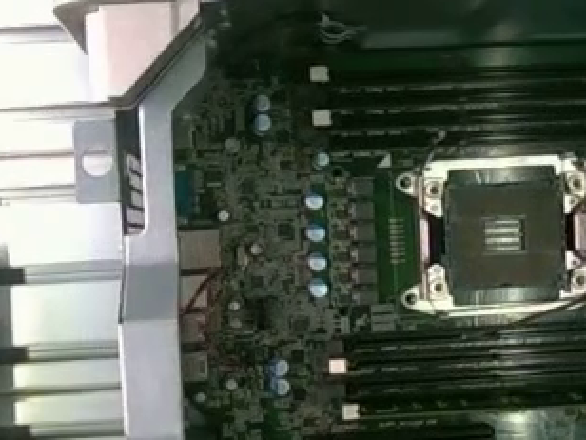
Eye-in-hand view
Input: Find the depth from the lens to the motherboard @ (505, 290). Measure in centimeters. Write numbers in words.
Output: Thirty-six centimetres
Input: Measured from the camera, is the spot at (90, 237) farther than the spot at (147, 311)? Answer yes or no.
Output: Yes
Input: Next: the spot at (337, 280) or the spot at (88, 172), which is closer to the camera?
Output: The spot at (88, 172)
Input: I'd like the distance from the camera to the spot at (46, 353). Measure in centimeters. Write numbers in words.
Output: Thirty-seven centimetres
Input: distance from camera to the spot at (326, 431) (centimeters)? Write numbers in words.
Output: Thirty-six centimetres
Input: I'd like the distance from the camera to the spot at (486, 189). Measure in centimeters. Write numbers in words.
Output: Thirty-seven centimetres
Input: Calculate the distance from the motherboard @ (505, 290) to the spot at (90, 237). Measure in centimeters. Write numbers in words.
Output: Twenty centimetres
